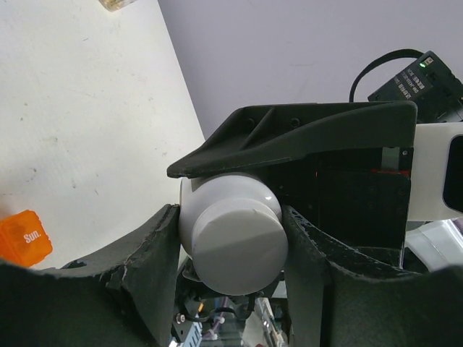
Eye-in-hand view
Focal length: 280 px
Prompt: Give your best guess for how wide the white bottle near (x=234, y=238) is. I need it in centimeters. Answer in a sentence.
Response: A grasp on the white bottle near (x=234, y=238) requires a jaw opening of about 5 centimeters.

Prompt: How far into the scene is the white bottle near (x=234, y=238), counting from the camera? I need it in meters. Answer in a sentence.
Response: Measured from the camera, the white bottle near (x=234, y=238) is 0.11 meters away.

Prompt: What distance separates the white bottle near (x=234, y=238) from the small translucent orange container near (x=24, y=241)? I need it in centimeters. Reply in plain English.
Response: Straight-line distance, the white bottle near (x=234, y=238) to the small translucent orange container near (x=24, y=241): 19 centimeters.

